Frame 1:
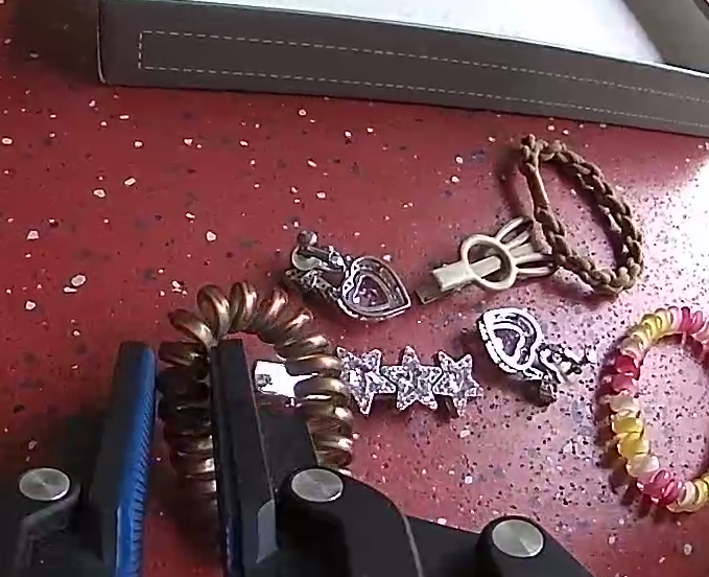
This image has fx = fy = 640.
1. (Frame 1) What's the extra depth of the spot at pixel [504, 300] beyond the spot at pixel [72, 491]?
roughly 11.4 cm
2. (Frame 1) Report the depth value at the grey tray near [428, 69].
roughly 19.9 cm
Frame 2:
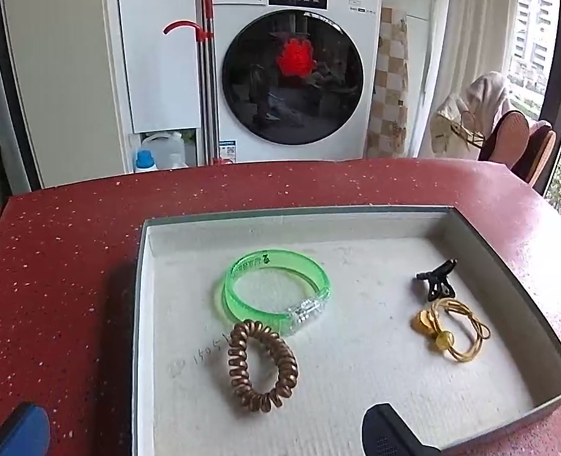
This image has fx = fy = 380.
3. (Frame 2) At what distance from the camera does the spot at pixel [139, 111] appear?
roughly 119.2 cm
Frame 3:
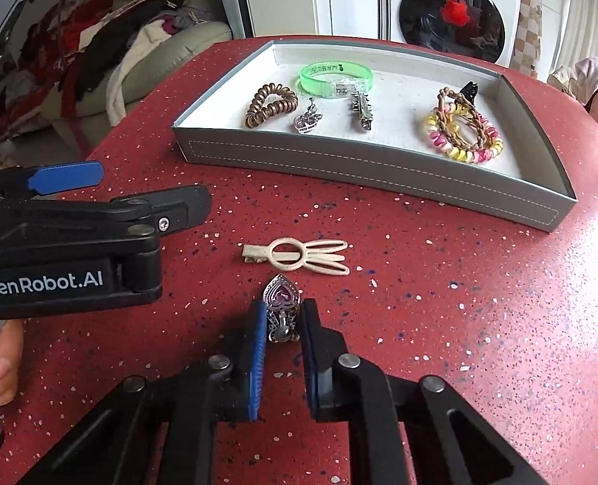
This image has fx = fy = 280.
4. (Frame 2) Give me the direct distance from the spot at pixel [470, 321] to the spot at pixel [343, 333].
roughly 10.6 cm
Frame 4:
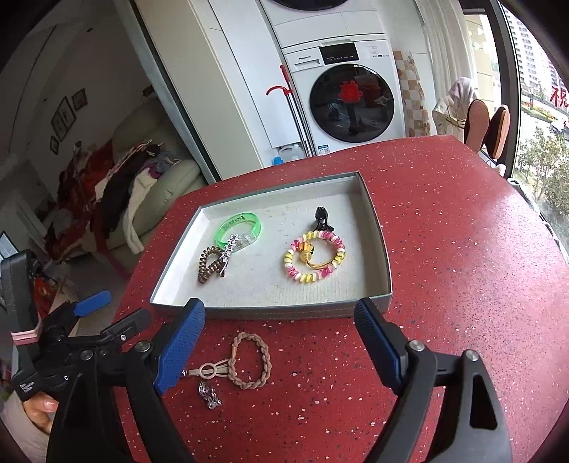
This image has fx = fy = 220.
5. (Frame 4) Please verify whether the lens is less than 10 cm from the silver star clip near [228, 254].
no
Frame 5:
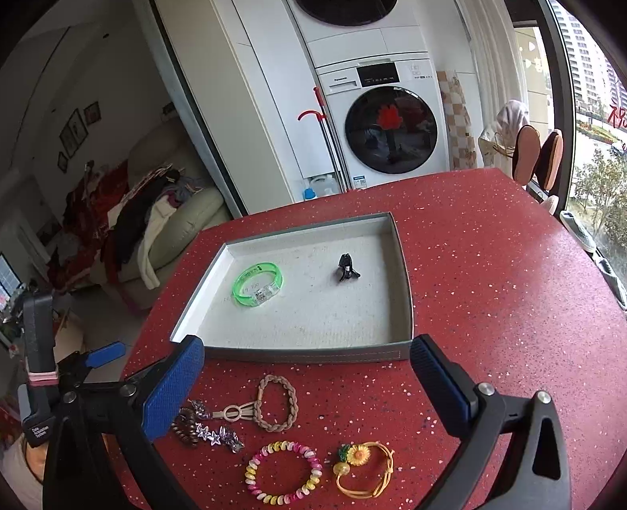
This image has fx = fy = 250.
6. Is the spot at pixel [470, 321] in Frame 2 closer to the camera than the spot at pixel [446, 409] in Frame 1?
no
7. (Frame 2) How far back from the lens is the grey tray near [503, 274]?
roughly 28.1 cm
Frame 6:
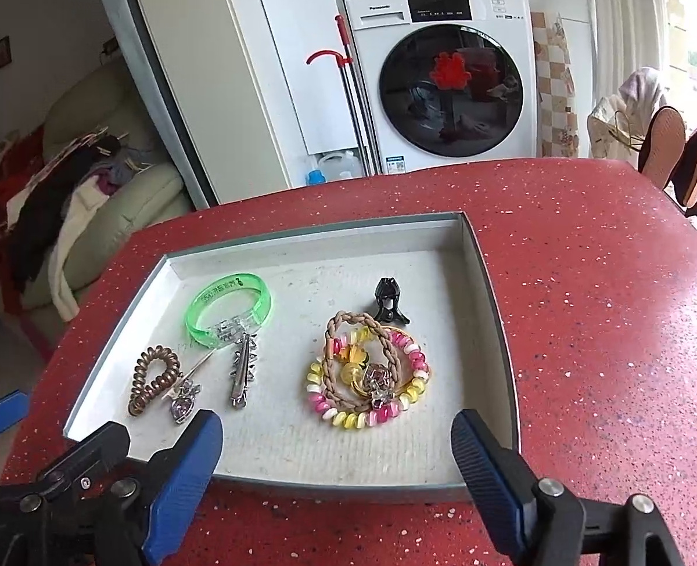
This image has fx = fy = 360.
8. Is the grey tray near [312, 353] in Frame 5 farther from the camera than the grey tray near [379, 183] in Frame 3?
yes
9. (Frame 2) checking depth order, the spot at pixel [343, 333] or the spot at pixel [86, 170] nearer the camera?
the spot at pixel [343, 333]
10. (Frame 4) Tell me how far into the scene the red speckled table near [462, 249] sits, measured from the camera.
roughly 19.0 cm
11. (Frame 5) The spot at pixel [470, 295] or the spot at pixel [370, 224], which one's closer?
the spot at pixel [470, 295]
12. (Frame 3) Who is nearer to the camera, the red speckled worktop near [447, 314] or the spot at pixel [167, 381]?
the spot at pixel [167, 381]
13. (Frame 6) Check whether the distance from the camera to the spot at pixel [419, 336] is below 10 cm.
no
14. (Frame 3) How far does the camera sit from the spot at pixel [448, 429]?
roughly 4.9 cm
